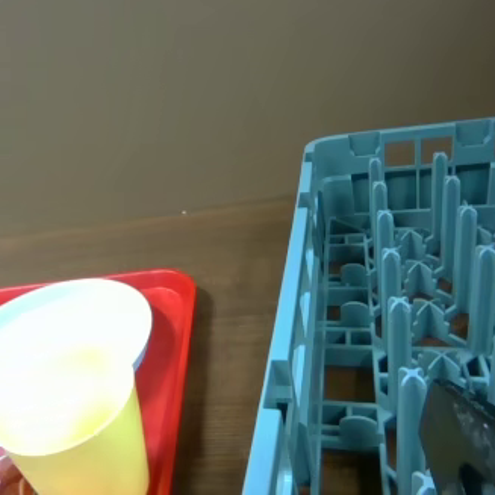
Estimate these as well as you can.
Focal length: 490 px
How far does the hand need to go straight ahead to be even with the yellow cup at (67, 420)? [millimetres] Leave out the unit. 147
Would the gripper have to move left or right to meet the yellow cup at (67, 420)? left
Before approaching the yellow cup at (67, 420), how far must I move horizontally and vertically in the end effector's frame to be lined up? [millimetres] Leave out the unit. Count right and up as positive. -73, -161
